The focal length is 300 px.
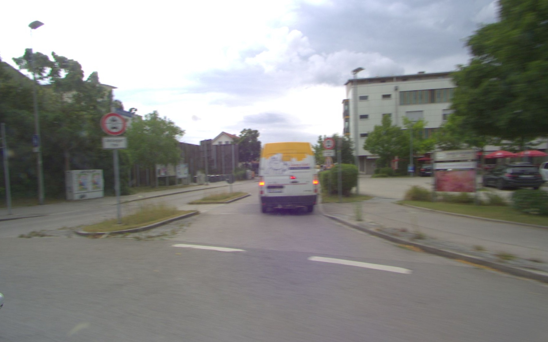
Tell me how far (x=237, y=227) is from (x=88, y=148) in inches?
612

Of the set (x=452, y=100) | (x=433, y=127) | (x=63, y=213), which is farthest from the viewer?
(x=433, y=127)

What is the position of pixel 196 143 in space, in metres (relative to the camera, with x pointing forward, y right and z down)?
(45.00, -11.67, -3.88)

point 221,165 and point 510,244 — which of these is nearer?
point 510,244

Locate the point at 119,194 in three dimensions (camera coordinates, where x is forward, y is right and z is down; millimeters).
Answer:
(18982, -9836, 1438)

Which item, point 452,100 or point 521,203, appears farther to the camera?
point 452,100

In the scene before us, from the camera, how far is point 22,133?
1644 cm

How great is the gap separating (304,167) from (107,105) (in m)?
12.5

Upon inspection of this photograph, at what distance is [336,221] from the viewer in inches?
351

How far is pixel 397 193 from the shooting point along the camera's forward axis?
17.0 meters

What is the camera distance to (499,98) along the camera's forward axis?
7.07 m

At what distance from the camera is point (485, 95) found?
288 inches

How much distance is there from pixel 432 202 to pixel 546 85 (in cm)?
613

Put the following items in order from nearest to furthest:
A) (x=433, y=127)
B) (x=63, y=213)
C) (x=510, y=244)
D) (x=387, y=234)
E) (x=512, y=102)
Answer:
(x=510, y=244)
(x=387, y=234)
(x=512, y=102)
(x=63, y=213)
(x=433, y=127)

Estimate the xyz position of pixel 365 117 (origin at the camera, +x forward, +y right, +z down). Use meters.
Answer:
(52.34, 15.86, -8.92)

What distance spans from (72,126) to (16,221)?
7.34 m

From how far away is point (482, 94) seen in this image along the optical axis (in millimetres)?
7392

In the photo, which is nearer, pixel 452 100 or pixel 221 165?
pixel 452 100

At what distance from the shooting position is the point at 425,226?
713 centimetres

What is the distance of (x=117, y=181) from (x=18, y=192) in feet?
16.3

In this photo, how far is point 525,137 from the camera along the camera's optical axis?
843 cm

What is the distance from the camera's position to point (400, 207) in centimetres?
1044

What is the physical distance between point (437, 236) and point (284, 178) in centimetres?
509
